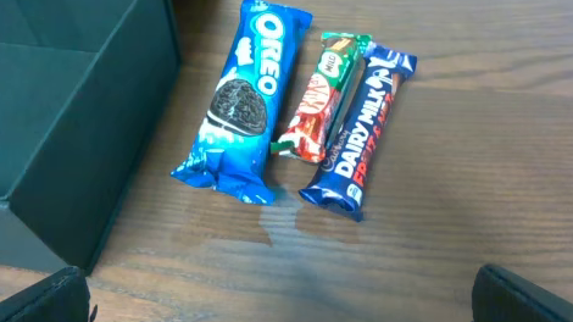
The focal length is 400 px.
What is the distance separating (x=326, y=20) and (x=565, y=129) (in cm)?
20.8

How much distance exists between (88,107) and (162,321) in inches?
4.50

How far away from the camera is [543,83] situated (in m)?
0.317

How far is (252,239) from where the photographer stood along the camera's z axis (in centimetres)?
23.0

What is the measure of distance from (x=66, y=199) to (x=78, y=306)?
4.25 inches

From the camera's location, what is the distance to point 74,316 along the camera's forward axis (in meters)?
0.090

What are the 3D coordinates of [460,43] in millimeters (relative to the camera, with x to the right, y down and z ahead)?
(150, -102, 343)

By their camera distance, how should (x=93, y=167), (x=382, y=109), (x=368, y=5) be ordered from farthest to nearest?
1. (x=368, y=5)
2. (x=382, y=109)
3. (x=93, y=167)

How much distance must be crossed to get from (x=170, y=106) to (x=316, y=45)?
0.134 m

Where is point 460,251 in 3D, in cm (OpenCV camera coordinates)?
(9.9, 5.2, 23.0)

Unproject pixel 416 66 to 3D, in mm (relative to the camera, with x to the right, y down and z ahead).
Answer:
(106, -77, 324)

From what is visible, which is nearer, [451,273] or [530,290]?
[530,290]

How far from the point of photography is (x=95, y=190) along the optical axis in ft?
0.687

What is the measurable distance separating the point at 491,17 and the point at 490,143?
0.158 m

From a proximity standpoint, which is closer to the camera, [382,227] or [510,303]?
[510,303]

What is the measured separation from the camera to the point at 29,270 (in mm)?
213

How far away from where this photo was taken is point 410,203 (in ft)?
0.814

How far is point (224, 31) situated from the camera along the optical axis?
34.4cm

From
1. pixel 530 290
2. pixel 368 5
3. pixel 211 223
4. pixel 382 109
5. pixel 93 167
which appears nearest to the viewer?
pixel 530 290

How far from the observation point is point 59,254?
184mm

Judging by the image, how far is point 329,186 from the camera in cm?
22.7

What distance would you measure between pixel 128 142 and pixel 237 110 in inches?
2.84

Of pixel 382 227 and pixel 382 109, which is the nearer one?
pixel 382 227
